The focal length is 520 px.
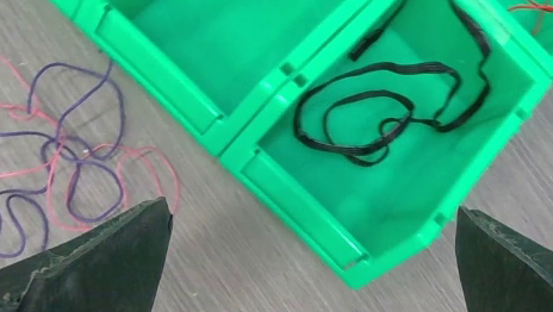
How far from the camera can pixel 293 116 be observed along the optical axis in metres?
0.358

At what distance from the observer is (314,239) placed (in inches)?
12.60

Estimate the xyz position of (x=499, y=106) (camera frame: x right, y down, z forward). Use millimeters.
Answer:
(152, -34, 337)

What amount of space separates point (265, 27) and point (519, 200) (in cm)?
23.6

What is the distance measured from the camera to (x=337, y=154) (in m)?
0.366

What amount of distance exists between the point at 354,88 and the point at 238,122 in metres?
0.110

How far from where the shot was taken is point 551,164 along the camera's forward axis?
1.305 feet

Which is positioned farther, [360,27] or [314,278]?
[314,278]

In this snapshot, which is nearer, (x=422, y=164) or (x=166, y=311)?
(x=166, y=311)

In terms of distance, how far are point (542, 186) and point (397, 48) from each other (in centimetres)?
16.1

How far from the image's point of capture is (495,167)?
390mm

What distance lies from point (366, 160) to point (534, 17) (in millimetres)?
195

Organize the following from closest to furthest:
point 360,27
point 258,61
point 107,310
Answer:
point 107,310 → point 360,27 → point 258,61

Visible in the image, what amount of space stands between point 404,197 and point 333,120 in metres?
0.074

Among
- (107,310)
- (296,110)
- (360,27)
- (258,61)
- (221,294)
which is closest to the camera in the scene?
(107,310)

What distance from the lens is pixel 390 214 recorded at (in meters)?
0.349

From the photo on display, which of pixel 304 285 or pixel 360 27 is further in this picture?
pixel 304 285

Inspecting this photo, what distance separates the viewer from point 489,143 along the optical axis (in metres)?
0.304

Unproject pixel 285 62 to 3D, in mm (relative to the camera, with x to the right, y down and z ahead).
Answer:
(6, -53, 291)

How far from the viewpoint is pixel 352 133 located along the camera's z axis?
36.9 cm

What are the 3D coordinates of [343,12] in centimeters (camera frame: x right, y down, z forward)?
(4.0, -8.5, 30.2)

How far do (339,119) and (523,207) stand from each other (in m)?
0.164

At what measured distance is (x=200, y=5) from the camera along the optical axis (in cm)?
36.9
